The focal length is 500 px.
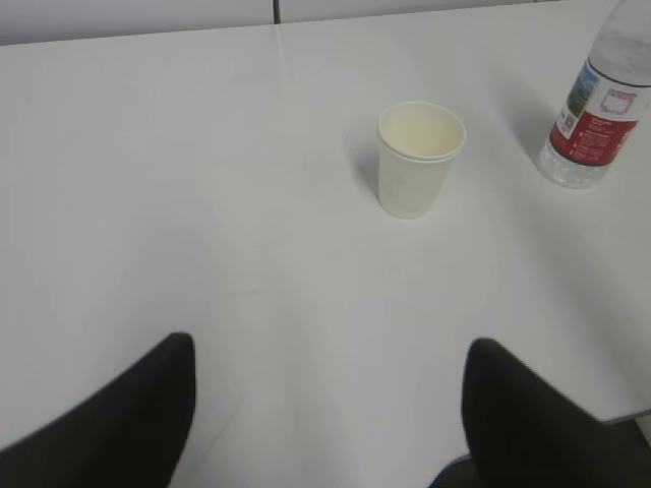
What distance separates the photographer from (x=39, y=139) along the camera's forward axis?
0.512 metres

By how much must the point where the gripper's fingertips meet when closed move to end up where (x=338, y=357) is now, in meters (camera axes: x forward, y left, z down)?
(0.247, -0.007, 0.064)

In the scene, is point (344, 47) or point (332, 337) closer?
point (332, 337)

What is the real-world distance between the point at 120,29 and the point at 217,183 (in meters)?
0.335

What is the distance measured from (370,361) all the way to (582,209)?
0.255 meters

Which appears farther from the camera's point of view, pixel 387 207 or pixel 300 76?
pixel 300 76

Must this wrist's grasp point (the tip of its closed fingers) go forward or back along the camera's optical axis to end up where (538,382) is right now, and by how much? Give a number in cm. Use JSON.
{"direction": "back", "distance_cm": 2.4}

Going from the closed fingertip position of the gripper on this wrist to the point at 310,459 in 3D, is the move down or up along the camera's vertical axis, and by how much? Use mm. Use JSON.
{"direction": "down", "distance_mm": 116}

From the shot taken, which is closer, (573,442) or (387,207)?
(573,442)

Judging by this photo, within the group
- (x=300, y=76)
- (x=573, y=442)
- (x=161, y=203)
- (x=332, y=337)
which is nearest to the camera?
(x=573, y=442)

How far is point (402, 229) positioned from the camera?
1.473 feet

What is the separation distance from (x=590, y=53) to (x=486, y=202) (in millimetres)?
148

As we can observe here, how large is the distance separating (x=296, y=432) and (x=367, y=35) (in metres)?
0.521

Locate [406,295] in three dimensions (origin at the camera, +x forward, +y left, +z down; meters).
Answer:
(0.403, -0.065, 0.055)

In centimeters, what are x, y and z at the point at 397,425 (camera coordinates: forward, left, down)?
(33.7, -4.8, 13.3)

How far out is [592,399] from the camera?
1.147 ft

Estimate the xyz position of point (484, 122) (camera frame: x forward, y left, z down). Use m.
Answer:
(0.550, -0.174, -0.115)

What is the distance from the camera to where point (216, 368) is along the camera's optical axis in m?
0.360

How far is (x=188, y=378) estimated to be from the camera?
0.370 feet

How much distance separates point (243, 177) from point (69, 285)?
0.583 ft

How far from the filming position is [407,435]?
1.091 ft

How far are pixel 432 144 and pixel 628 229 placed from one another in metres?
0.196

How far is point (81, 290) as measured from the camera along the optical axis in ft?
1.308

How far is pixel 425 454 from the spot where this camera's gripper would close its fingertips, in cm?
24.3

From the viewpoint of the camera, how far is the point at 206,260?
42.1cm

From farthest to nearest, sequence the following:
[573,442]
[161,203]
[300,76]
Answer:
[300,76]
[161,203]
[573,442]

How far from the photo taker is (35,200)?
1.502 feet
